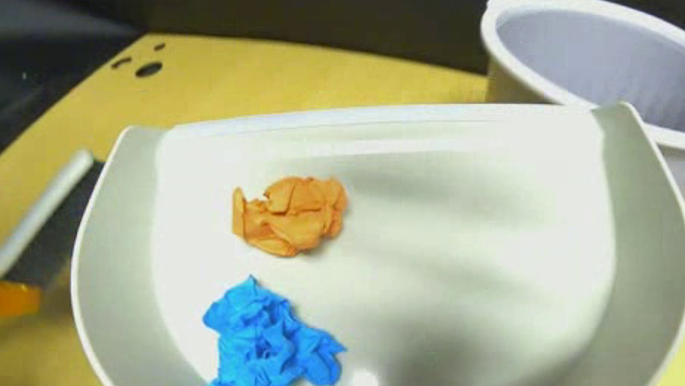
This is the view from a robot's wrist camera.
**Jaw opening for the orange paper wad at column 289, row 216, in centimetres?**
4.3 centimetres

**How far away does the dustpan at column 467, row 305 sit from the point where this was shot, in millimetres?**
Estimated at 165 millimetres.

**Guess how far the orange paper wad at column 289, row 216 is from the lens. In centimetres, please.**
Around 17.5 centimetres.

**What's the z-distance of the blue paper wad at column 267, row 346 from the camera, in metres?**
That's 0.157 metres.

